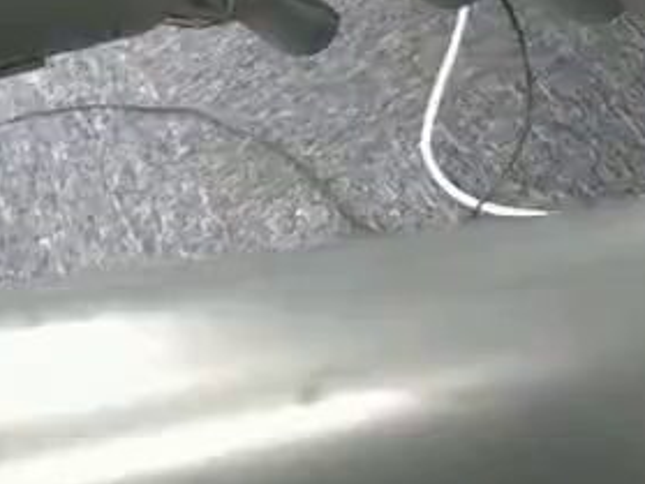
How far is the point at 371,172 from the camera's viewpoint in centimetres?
90.4

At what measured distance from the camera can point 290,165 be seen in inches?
36.99

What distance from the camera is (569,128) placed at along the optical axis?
2.794 ft

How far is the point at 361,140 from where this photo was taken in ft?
3.043

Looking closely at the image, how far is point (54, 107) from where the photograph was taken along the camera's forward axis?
3.554 ft

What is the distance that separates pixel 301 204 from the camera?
911 millimetres

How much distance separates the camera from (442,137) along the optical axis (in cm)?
89.2

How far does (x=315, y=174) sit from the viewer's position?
3.029 feet

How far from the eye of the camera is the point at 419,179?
88.0cm
